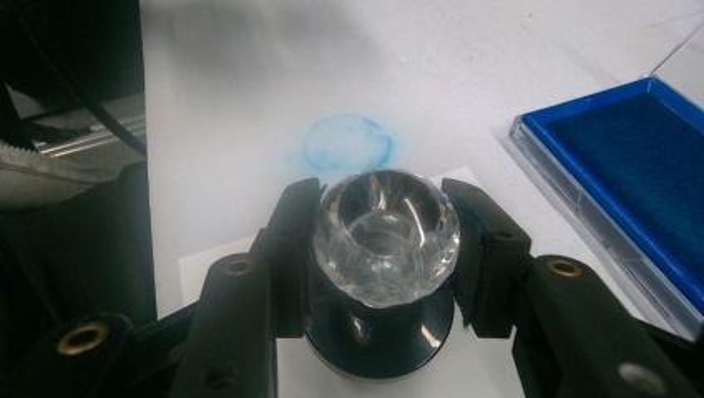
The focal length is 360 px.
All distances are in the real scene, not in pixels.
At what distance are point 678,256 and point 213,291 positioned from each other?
168 mm

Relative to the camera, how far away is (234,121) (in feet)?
0.693

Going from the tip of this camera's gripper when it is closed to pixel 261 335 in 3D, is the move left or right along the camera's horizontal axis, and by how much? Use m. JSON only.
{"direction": "left", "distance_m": 0.022}

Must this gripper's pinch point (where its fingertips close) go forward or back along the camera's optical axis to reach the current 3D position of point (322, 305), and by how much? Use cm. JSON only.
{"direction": "back", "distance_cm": 1.9}

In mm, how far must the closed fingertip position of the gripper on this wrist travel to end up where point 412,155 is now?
88

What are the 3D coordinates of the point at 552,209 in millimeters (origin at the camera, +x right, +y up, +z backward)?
(95, -5, -170)

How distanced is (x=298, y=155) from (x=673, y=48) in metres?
0.256

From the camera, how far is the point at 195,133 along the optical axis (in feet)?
0.677

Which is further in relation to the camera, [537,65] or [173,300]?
[537,65]

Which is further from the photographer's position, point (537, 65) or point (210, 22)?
point (210, 22)

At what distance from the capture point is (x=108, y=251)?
9.25 inches

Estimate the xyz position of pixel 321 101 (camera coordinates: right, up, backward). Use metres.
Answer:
(-0.018, 0.059, -0.218)

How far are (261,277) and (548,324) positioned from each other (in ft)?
0.167

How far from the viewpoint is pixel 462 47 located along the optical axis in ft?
0.804

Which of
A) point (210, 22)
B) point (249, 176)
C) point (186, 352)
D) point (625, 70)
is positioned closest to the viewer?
point (186, 352)

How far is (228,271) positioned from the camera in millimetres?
70

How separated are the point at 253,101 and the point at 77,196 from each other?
0.532 ft

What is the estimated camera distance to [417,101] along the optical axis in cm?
21.5

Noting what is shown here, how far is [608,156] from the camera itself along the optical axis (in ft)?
0.552

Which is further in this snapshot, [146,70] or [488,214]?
[146,70]

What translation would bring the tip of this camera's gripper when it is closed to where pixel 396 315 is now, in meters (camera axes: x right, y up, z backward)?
(0.003, -0.024, 0.019)

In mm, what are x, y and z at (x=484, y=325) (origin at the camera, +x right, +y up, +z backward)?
(29, -28, -80)

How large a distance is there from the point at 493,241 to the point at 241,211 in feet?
0.427

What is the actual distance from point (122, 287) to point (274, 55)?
179 millimetres

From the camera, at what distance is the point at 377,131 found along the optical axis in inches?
7.98

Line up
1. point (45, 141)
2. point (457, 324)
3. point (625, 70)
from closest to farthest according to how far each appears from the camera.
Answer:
point (457, 324) → point (625, 70) → point (45, 141)

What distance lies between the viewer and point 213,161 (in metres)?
0.194
